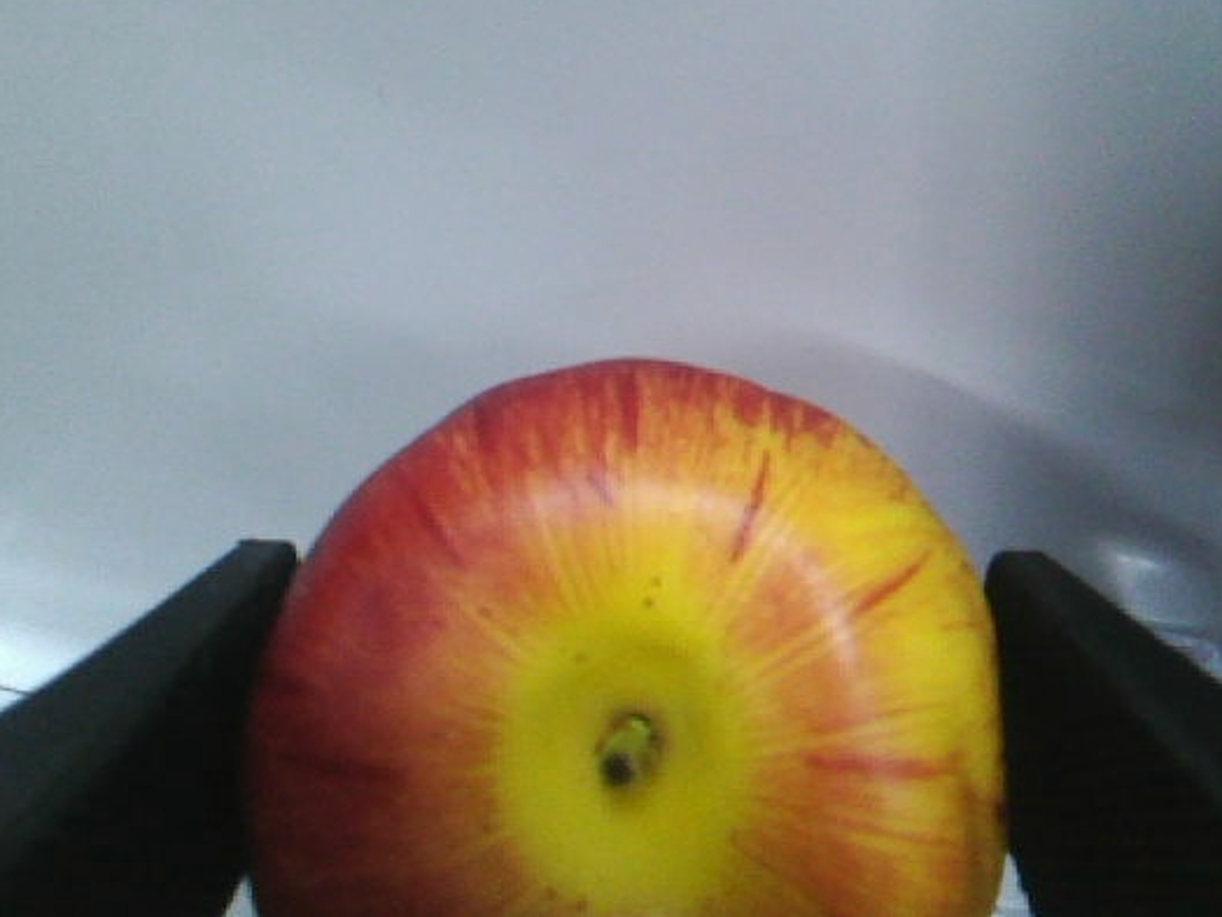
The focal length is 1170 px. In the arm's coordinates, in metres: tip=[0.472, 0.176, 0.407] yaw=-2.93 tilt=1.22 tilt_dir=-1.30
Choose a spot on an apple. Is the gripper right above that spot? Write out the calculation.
Apple: at (628, 750)
Spot straight below the gripper: (653, 629)
Error right in the picture ≈ 0.000 m
Error up in the picture ≈ -0.022 m
Picture right, in the arm's axes = (cos(yaw), sin(yaw)) = (cos(-2.93), sin(-2.93)) = (-0.978, -0.210)
Picture up, in the arm's axes = (-sin(yaw), cos(yaw)) = (0.210, -0.978)
Move = error right * picture right + error up * picture up = 0.000 * (-0.978, -0.210) + (-0.022) * (0.210, -0.978) = (-0.005, 0.022) m
Target = tip + move = (0.472, 0.176) + (-0.005, 0.022) = (0.467, 0.198) m
Length of the move = sqrt((-0.005)^2 + 0.022^2) = 0.023 m
Lined up (within 0.02 m)? 0.023 >= 0.02, so no
